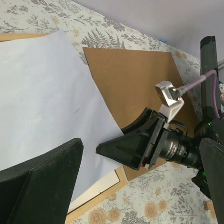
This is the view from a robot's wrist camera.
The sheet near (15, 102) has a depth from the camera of 44.6 cm.
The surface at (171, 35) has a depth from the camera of 77.0 cm.
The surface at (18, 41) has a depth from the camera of 49.1 cm.
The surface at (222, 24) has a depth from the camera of 71.4 cm.
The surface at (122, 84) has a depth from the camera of 60.4 cm.
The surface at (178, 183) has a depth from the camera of 57.6 cm.
